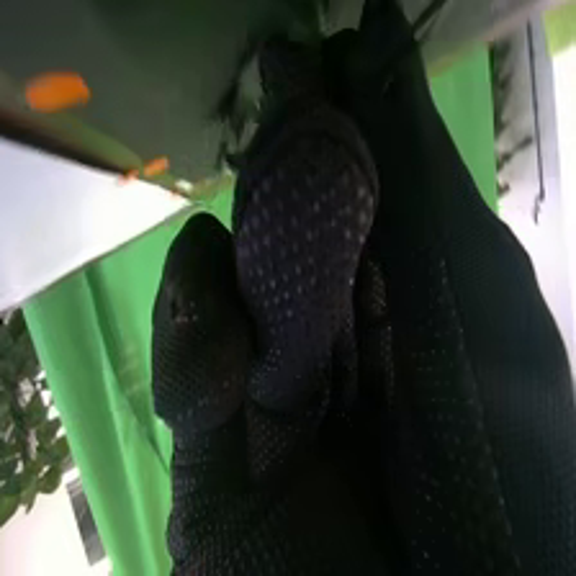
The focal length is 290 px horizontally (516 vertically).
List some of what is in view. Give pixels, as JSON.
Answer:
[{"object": "thin dark sprig", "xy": [237, 106]}]

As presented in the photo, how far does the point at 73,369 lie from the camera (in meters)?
1.109

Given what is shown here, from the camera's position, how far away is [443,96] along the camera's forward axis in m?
1.015

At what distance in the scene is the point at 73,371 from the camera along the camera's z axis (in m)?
1.109

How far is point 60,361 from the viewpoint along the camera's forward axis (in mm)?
1098
